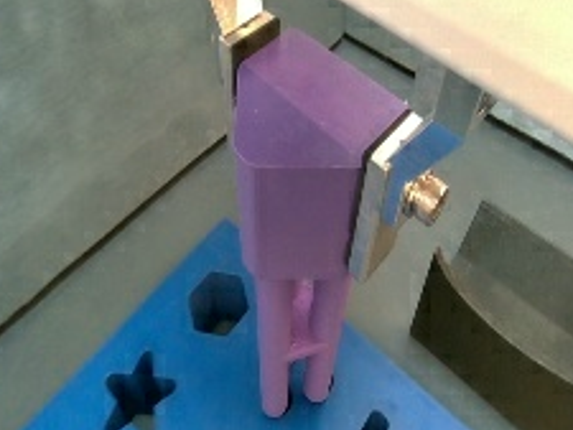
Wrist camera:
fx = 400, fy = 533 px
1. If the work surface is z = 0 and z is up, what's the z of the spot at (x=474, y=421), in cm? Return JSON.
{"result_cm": 0.0}
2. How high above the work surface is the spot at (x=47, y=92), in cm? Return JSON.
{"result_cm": 8.6}
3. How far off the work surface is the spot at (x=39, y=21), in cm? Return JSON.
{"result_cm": 11.7}
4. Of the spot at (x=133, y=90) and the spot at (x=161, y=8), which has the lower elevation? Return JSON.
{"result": "spot at (x=133, y=90)"}
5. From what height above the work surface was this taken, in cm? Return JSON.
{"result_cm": 27.4}
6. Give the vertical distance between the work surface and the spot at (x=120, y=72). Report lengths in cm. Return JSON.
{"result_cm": 7.2}
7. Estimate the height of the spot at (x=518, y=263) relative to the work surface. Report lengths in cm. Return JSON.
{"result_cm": 1.8}
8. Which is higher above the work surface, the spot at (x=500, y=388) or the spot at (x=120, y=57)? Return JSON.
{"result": "spot at (x=120, y=57)"}
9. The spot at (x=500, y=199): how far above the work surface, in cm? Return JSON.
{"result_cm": 0.0}
